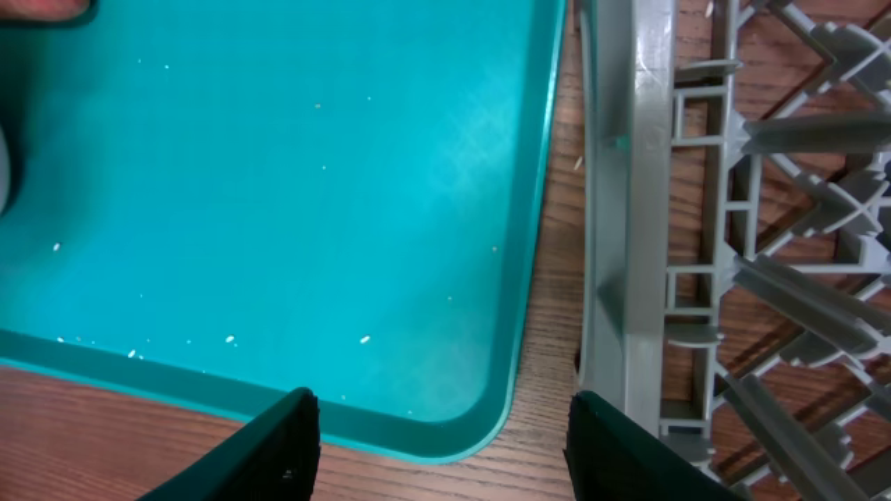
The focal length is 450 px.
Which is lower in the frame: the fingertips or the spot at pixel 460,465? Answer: The spot at pixel 460,465 is lower in the frame.
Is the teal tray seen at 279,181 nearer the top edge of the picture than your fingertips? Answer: Yes.
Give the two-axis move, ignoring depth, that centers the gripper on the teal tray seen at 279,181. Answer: Jog 0.087 m to the left and 0.005 m up.
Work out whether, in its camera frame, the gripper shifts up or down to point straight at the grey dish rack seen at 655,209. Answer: Looks like up.
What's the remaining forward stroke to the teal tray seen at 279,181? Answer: Roughly 0.159 m.
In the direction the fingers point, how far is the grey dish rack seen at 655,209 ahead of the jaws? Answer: 0.030 m ahead.
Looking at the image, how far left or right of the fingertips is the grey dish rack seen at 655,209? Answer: 0.051 m to the right, more or less.
